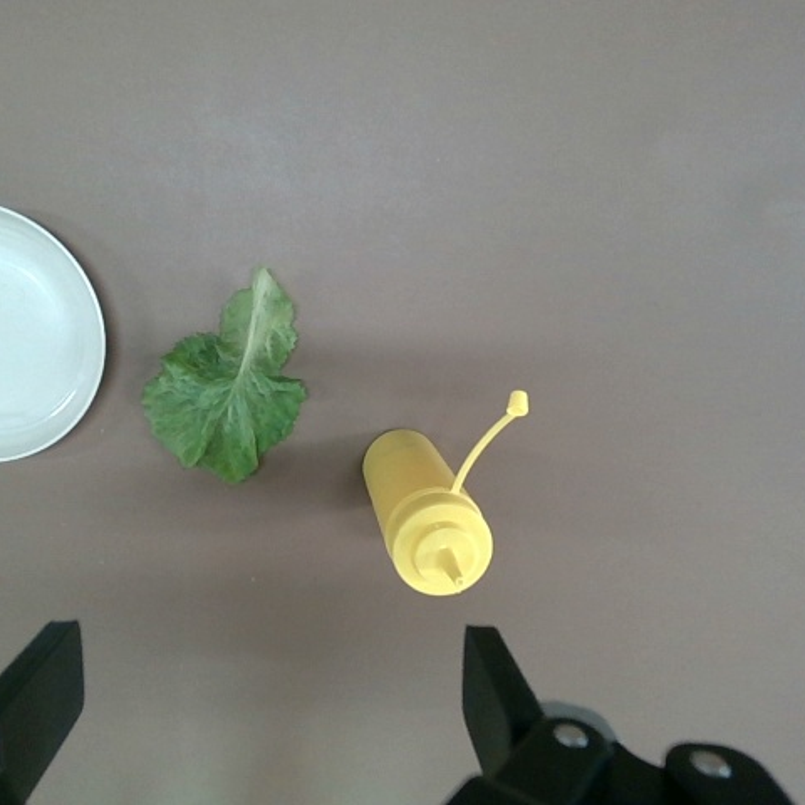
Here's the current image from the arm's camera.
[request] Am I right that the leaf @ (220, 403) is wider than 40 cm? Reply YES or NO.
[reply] NO
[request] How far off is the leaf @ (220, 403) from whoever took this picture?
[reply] about 51.4 cm
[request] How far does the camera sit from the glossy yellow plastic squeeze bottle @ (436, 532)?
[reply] about 38.2 cm
